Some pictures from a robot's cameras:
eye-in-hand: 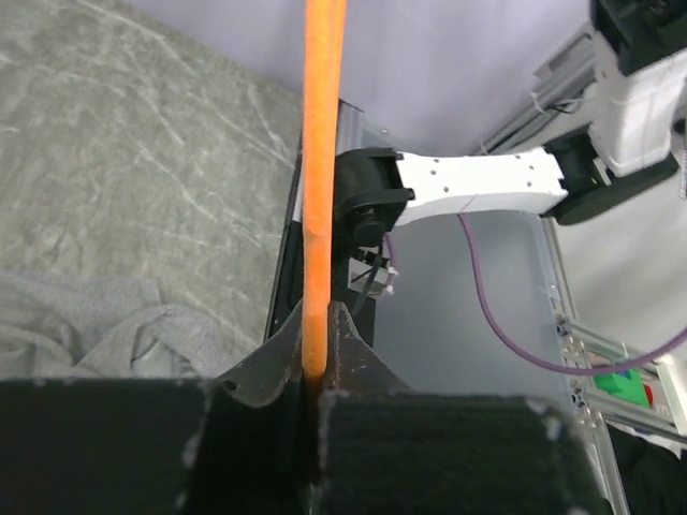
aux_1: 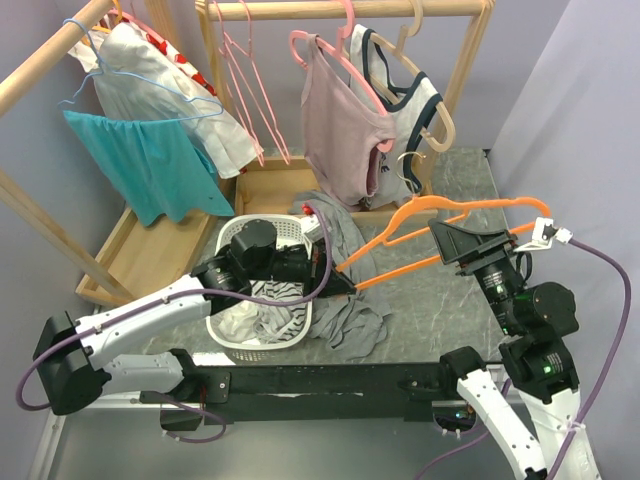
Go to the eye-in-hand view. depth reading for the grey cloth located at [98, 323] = 0.349 m.
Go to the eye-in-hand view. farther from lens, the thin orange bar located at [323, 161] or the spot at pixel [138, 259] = The spot at pixel [138, 259].
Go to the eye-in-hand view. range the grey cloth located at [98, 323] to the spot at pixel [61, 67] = 0.297 m.
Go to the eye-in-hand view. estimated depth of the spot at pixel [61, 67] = 0.449 m.
